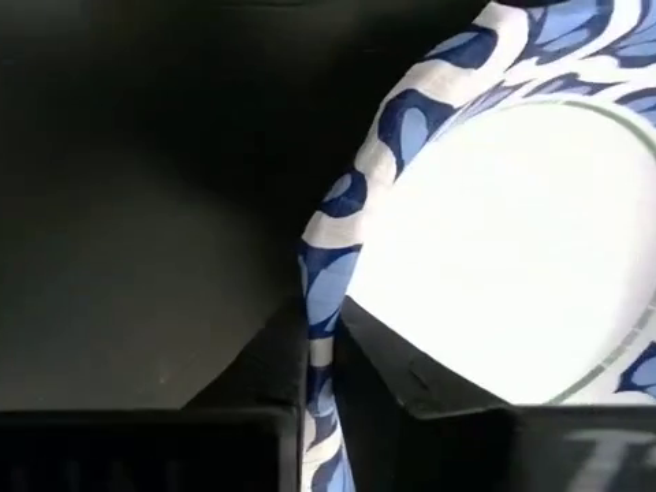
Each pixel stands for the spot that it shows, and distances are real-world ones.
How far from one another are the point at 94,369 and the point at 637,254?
199 millimetres

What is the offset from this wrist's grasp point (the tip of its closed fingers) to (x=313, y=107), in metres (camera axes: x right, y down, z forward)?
(-0.004, -0.058, 0.016)

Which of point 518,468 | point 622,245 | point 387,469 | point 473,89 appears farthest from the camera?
point 622,245

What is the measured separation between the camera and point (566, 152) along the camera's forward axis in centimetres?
14.6

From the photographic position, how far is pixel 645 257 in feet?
0.564

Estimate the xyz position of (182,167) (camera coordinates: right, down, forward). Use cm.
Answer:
(-4.2, -2.3, 12.5)

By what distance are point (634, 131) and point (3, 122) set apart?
0.186 m

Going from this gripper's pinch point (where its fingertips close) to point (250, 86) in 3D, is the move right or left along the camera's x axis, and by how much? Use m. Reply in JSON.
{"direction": "left", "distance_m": 0.021}

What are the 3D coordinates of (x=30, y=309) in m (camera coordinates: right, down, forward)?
(-0.096, 0.021, 0.134)

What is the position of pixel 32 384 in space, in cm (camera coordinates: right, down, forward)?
(-10.5, 4.9, 14.8)

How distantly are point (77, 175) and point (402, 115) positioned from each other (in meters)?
0.091

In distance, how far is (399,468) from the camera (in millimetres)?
64

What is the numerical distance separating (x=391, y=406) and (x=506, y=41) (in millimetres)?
76

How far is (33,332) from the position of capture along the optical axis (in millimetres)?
138

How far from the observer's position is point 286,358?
0.072m

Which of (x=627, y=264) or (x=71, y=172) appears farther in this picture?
(x=627, y=264)

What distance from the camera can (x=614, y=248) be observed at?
0.168 m

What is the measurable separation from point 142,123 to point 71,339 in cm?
7.9

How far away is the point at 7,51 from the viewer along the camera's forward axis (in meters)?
0.105

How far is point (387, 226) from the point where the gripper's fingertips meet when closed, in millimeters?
43

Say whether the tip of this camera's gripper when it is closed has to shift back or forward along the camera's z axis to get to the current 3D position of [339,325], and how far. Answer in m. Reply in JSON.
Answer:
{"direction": "back", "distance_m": 0.019}

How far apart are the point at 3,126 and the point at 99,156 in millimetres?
25

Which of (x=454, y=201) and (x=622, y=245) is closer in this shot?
(x=454, y=201)

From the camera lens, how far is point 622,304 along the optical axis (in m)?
0.179

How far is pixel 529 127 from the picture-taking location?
0.457 ft

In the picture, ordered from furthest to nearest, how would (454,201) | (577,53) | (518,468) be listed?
(454,201)
(577,53)
(518,468)

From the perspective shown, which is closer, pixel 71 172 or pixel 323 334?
pixel 323 334
